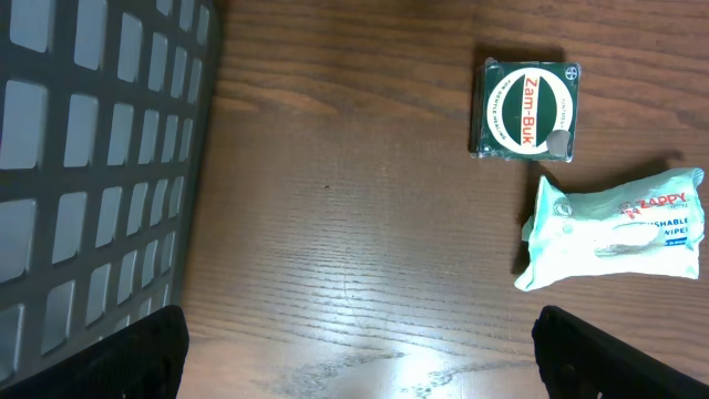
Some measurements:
Question: In 3D, how far are the fingertips from the green Zam-Buk tin at pixel (526, 109) (cm)?
Answer: 20.0

Question: Quick check: fingertips to the pale green wipes pack at pixel (615, 226), along the approach axis, how far (cm)?
Answer: 12.5

Question: Right or left: which way to slide the gripper toward the pale green wipes pack at pixel (615, 226)?
Answer: right

